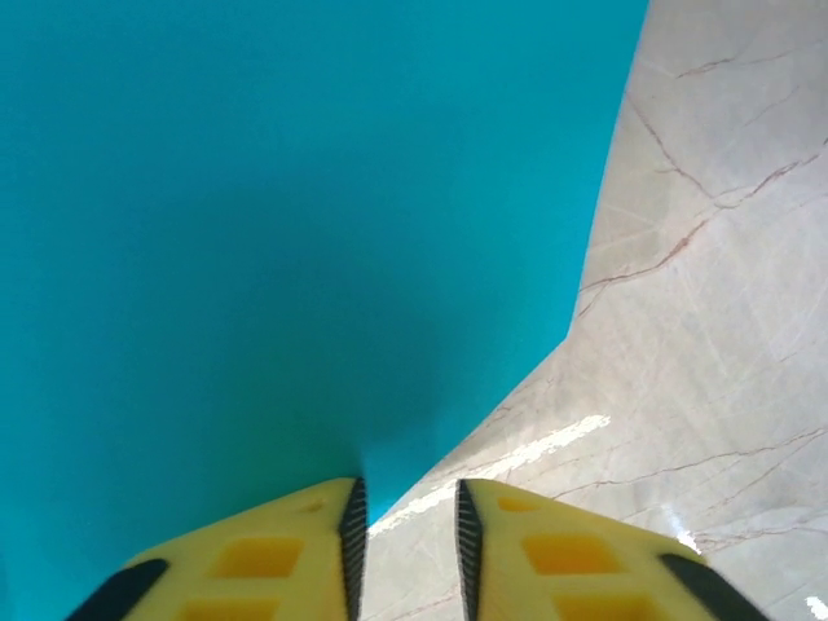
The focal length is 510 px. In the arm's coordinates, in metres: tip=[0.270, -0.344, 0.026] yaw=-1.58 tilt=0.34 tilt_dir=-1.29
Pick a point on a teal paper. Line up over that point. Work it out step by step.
Teal paper: pixel (294, 223)
Where the gripper would land: (403, 489)
Offset right in the image ≈ -0.016 m
Offset up in the image ≈ 0.052 m
Image right, in the arm's axes = (cos(yaw), sin(yaw)) = (cos(-1.58), sin(-1.58)) = (-0.009, -1.000)
Image up, in the arm's axes = (-sin(yaw), cos(yaw)) = (1.000, -0.009)
Move = offset right × image right + offset up × image up = -0.016 × (-0.009, -1.000) + 0.052 × (1.000, -0.009) = (0.052, 0.016) m
New position = tip + move = (0.270, -0.344) + (0.052, 0.016) = (0.322, -0.328) m
Length of the move = √(0.052² + 0.016²) = 0.054 m
Lined up before the move (within 0.02 m)? 0.054 ≥ 0.02, so no
